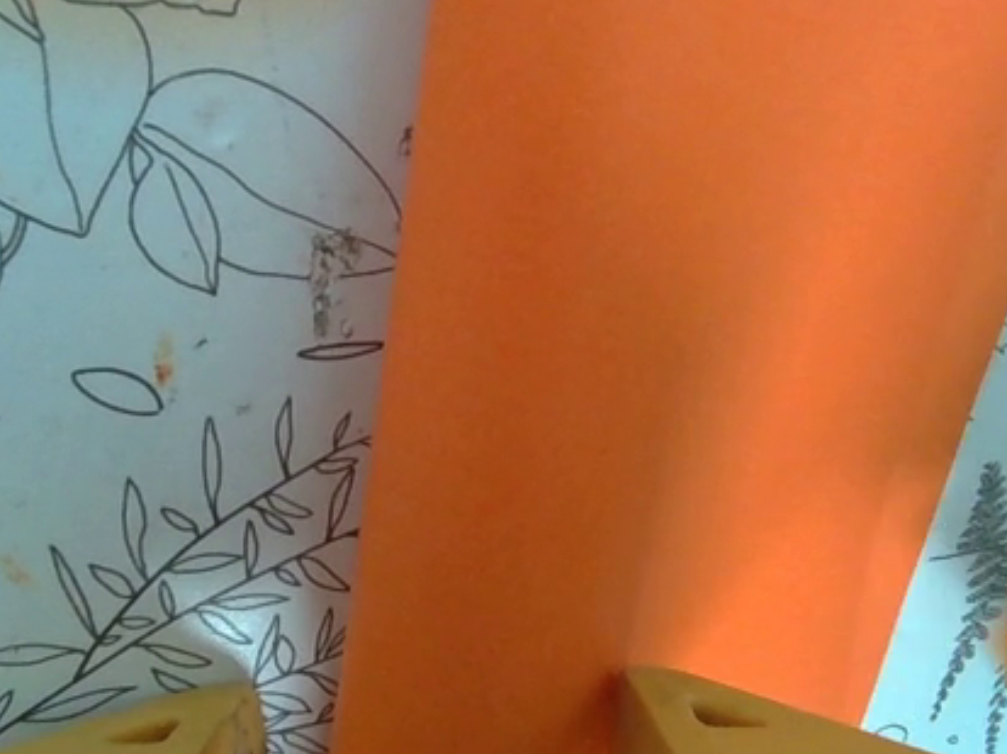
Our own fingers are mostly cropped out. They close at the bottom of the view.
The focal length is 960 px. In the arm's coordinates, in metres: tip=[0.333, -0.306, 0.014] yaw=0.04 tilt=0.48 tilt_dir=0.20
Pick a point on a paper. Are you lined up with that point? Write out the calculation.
Paper: pixel (738, 217)
Spot straight below the gripper: (421, 707)
Offset right in the picture ~ 0.035 m
Offset up in the picture ~ 0.046 m
Picture right, in the arm's axes = (cos(yaw), sin(yaw)) = (cos(0.04), sin(0.04)) = (0.999, 0.040)
Picture up, in the arm's axes = (-sin(yaw), cos(yaw)) = (-0.040, 0.999)
Move = offset right * picture right + offset up * picture up = 0.035 * (0.999, 0.040) + 0.046 * (-0.040, 0.999) = (0.033, 0.047) m
Target = tip + move = (0.333, -0.306) + (0.033, 0.047) = (0.366, -0.259) m
Length of the move = sqrt(0.033**2 + 0.047**2) = 0.057 m
Lined up (within 0.02 m)? 0.057 >= 0.02, so no
